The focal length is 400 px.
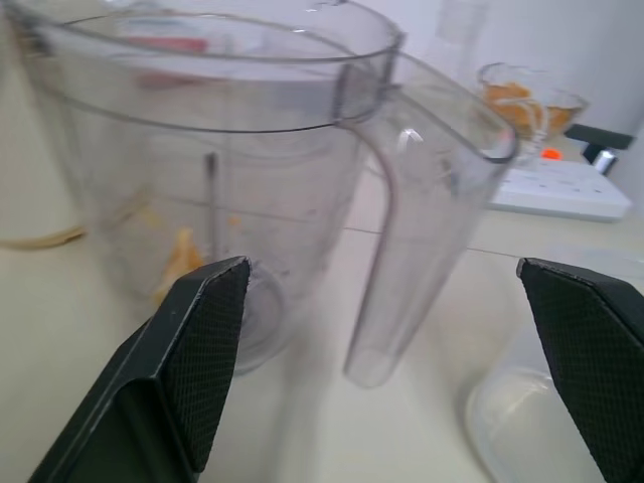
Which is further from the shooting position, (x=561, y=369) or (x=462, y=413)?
(x=462, y=413)

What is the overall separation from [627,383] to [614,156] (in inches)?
34.97

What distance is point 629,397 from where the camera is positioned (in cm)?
6.3

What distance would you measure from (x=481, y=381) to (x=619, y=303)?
19.1cm

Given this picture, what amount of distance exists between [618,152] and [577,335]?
0.88 meters

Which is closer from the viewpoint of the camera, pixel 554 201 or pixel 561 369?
pixel 561 369

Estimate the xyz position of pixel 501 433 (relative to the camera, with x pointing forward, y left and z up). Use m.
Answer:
(0.215, -0.100, -0.105)

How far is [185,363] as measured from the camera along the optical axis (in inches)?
2.44

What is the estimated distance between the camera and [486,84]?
0.52 meters

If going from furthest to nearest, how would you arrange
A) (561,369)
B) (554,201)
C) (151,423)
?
(554,201), (561,369), (151,423)

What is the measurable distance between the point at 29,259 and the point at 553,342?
0.928 feet

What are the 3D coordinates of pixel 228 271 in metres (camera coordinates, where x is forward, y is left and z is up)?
(0.084, 0.019, -0.006)

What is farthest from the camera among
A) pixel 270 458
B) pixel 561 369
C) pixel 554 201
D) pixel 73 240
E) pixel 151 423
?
pixel 554 201

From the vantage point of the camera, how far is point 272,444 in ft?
0.63

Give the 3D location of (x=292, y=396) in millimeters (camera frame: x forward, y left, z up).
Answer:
(212, 14, -84)

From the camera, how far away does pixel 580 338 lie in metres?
0.07

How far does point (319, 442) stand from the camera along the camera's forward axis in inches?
7.73

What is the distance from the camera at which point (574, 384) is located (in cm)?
7.6

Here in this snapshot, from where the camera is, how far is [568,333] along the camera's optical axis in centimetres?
7.8

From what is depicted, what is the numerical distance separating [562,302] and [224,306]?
0.07 metres

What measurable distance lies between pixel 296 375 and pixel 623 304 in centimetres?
18.0

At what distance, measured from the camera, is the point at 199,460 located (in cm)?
6.6

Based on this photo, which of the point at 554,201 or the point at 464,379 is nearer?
the point at 464,379
